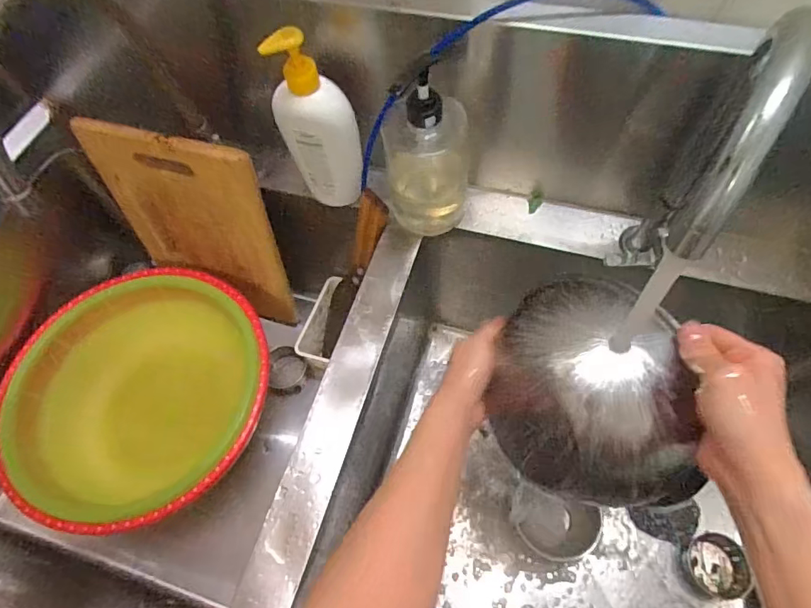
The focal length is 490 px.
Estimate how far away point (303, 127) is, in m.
0.502
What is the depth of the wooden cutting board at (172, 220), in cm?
71.8
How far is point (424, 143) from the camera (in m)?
0.496
